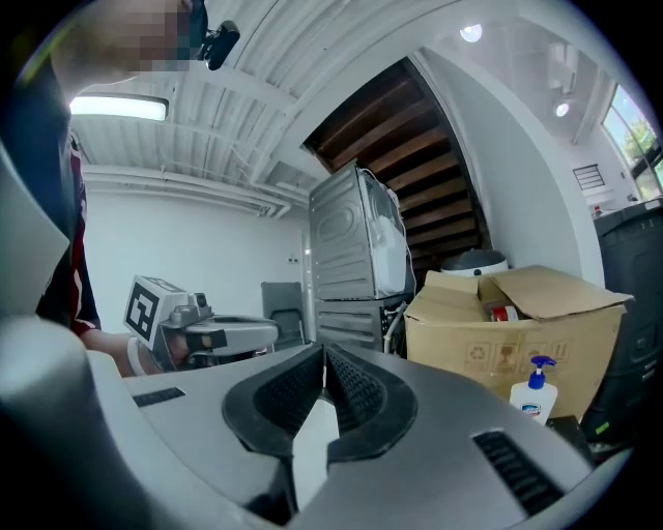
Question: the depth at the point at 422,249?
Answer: Its depth is about 2.06 metres.

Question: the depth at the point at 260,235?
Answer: Its depth is about 2.26 metres.

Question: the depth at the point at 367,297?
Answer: Its depth is about 0.77 metres.

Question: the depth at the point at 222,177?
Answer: Its depth is about 1.77 metres.

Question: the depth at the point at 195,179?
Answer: Its depth is about 1.37 metres.

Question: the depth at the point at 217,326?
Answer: Its depth is about 0.15 metres.

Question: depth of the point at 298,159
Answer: 1.52 metres from the camera.

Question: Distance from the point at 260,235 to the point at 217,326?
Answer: approx 2.38 metres

